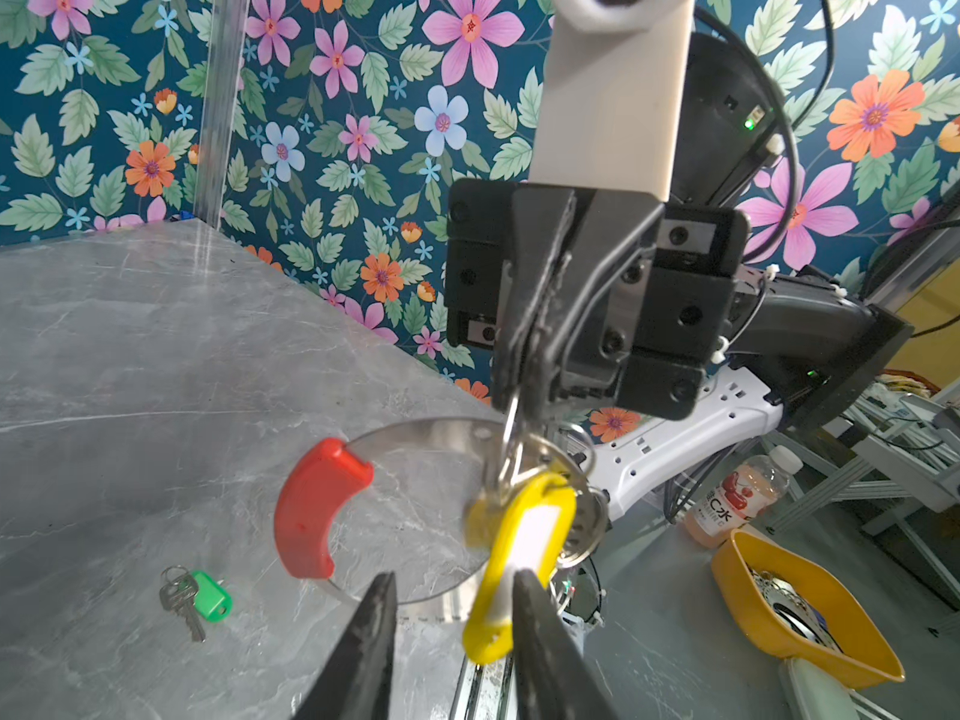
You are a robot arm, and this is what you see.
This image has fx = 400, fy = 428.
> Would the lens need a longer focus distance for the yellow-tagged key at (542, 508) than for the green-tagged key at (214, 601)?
No.
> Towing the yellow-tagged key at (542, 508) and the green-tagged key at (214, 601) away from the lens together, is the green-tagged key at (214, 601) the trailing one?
No.
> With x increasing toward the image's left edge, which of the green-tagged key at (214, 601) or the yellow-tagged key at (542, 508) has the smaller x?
The yellow-tagged key.
